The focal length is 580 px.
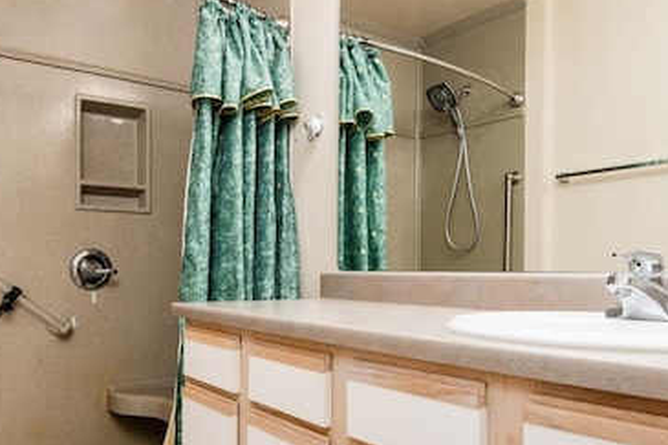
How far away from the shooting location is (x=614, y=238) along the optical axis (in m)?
1.33

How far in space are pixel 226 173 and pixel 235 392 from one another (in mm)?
806

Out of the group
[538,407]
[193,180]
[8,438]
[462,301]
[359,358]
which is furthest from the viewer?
[8,438]

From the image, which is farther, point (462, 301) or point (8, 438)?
point (8, 438)

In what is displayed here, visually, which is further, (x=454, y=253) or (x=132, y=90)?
(x=132, y=90)

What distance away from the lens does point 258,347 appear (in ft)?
4.40

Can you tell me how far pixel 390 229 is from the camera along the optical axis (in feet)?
6.23

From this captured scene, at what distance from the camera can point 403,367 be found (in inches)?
38.8

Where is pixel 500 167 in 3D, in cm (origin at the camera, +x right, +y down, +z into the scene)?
(44, -15, 157)

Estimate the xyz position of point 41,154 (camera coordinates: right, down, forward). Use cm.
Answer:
(-125, -29, 241)

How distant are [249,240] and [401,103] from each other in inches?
27.1

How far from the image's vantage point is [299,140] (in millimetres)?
2149

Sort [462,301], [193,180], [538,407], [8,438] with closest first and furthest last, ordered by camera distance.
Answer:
[538,407] → [462,301] → [193,180] → [8,438]

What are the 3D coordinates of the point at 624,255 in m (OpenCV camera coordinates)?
(0.54, 0.06, 1.15)

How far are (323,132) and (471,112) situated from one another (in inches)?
22.9

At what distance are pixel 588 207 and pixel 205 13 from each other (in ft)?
4.43

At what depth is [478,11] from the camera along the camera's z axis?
1598 millimetres

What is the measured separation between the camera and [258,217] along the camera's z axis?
80.6 inches

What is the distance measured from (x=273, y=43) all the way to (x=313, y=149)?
1.35ft

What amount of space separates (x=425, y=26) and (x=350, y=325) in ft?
3.42

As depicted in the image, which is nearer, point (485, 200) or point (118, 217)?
point (485, 200)

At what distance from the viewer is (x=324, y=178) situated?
80.5 inches

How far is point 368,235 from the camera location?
1.97 metres
